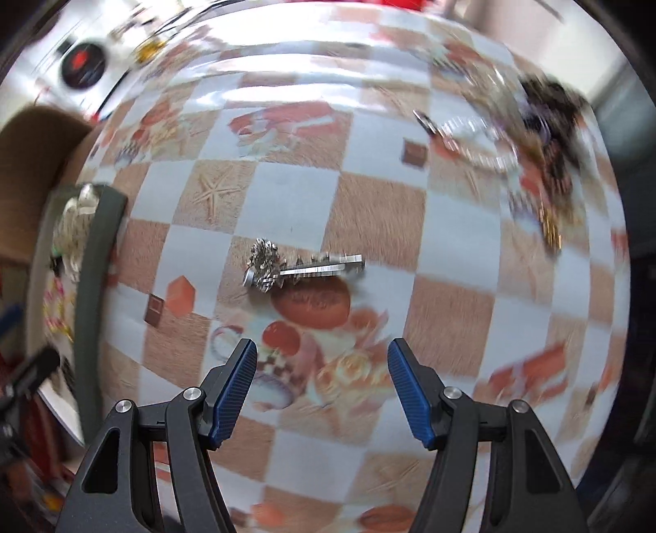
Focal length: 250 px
Depth estimate for the spot at pixel (391, 263), please. Measure in inches. Format: JSON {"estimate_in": 6.4}
Between the spot at pixel (391, 263) and the spot at pixel (105, 248), what's the distance (inches)? Format: JSON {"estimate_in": 10.4}
What is the true 3D distance from the spot at pixel (355, 421) to the spot at pixel (113, 188) (inches)? Format: JSON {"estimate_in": 11.7}
